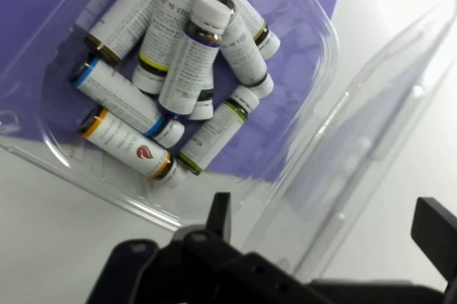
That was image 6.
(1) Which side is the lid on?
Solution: left
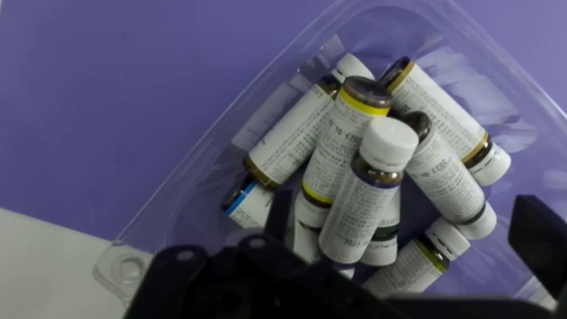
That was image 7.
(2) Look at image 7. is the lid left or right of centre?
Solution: right
